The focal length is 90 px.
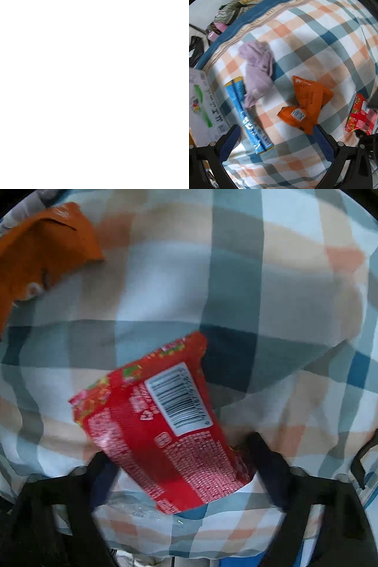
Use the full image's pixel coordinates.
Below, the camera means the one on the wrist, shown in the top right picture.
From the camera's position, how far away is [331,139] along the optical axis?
0.072 m

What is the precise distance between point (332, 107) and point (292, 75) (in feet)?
0.295

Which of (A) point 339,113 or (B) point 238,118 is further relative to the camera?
(B) point 238,118

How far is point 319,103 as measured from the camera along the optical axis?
12.1 centimetres

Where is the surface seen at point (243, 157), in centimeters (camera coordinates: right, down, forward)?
(-9.3, 14.8, 15.8)

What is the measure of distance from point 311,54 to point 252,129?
174 mm

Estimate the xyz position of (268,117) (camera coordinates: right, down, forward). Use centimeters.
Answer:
(-2.6, 4.1, 15.6)

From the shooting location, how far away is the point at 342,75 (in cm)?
13.7

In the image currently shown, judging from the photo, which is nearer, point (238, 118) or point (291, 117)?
point (291, 117)

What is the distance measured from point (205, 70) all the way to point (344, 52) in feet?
1.173

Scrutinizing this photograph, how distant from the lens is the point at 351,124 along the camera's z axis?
133mm

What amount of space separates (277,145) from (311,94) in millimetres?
114

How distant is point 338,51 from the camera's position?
0.135 meters

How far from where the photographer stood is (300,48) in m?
0.148

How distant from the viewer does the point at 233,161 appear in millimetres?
158

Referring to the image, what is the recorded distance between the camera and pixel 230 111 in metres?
0.166

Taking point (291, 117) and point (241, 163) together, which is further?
point (241, 163)
